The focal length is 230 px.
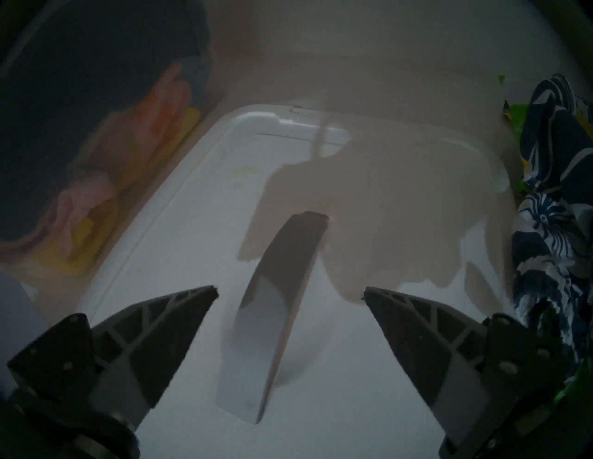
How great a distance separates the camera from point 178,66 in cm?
21.6

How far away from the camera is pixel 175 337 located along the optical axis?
7.7 centimetres

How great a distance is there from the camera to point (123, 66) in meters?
0.158

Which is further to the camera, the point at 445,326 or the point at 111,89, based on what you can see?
the point at 111,89

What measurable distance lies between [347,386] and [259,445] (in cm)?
5.8

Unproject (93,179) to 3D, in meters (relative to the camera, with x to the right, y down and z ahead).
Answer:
(-0.170, -0.040, 0.167)

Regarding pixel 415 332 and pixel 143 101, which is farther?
pixel 143 101

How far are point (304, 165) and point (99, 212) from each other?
0.192 meters

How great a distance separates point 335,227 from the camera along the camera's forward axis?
0.552ft

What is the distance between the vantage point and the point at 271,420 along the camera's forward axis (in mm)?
107

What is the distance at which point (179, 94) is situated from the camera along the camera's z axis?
0.759 feet

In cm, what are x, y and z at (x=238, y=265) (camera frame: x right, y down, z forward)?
(-3.9, 2.8, 15.9)

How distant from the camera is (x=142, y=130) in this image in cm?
20.1

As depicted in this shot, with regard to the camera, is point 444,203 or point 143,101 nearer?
point 444,203

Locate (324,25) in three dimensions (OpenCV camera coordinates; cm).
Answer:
(5.1, -32.5, 31.8)

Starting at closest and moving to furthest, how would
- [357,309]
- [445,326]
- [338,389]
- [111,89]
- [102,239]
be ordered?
[445,326]
[338,389]
[357,309]
[111,89]
[102,239]

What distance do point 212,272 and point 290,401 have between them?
0.096 metres

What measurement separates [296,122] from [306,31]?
0.236m

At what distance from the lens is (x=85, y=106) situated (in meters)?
0.140

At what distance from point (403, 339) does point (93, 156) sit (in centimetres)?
24.5

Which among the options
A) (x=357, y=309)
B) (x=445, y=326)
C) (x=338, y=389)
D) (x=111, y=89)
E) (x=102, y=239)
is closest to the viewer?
(x=445, y=326)

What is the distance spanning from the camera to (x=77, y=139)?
0.469 ft

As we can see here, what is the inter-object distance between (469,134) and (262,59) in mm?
361
